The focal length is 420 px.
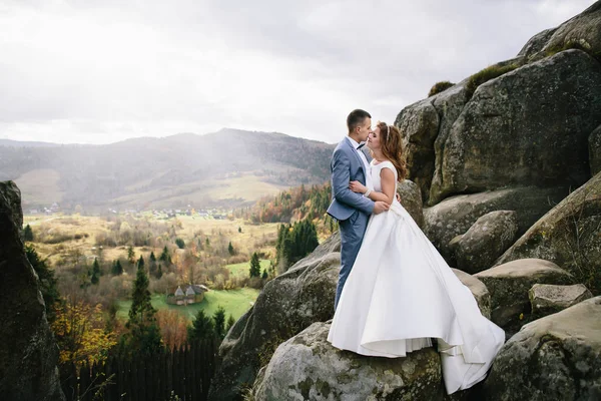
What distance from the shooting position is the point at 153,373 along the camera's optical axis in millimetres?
10586

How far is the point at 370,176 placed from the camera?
215 inches

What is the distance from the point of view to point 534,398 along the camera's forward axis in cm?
430

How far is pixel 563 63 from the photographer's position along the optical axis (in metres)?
11.5

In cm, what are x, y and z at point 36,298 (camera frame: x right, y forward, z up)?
(-501, 796, -185)

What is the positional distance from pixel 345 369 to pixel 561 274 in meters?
4.58

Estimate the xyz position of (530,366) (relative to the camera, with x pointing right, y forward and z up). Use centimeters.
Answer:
(241, 441, -174)

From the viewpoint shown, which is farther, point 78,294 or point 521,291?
point 78,294

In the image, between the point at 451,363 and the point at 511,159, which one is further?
the point at 511,159

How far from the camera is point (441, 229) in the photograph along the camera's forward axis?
40.2 feet

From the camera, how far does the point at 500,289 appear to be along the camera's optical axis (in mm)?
7012

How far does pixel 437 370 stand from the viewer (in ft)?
15.4

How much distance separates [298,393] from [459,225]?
880 cm

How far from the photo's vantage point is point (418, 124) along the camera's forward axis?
1413 cm

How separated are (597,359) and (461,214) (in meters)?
8.42

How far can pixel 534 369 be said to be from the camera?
14.3 feet

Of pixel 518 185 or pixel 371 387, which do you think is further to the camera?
pixel 518 185

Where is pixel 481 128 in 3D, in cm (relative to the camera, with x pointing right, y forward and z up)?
(532, 1234, 211)

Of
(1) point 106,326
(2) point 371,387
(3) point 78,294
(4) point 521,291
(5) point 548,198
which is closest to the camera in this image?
(2) point 371,387

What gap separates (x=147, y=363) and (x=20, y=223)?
4.59 metres

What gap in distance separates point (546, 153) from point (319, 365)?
10124 mm

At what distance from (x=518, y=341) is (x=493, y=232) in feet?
20.5

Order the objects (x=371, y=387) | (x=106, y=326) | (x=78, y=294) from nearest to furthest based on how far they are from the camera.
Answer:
(x=371, y=387) → (x=106, y=326) → (x=78, y=294)
